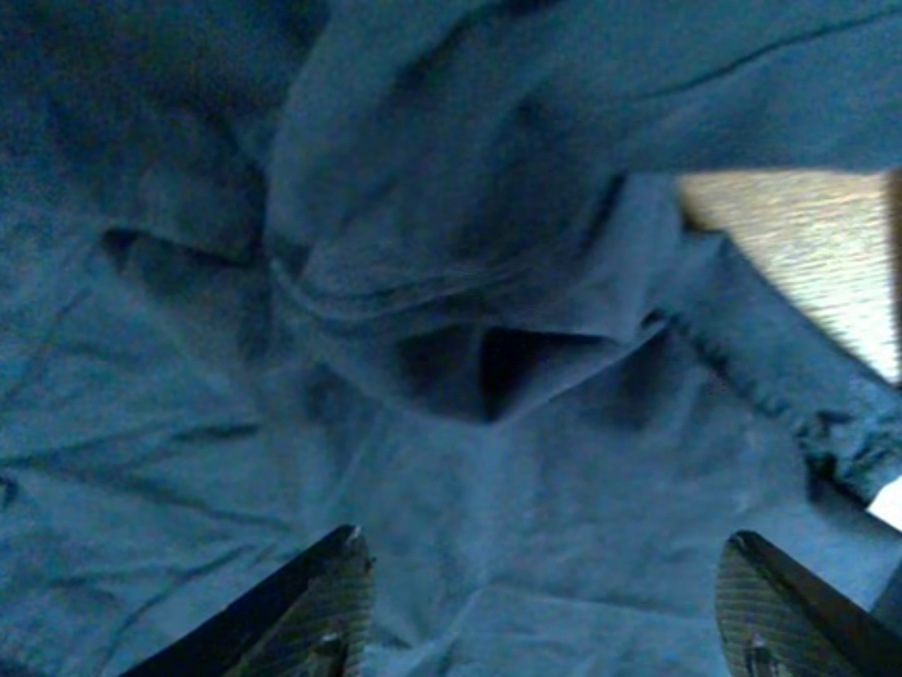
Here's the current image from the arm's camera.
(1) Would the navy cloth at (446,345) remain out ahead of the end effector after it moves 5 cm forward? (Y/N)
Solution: Y
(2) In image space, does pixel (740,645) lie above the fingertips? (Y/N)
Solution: N.
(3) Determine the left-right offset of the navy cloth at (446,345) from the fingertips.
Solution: About 0.031 m to the left, I think.
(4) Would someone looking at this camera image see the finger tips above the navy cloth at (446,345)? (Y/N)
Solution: N.
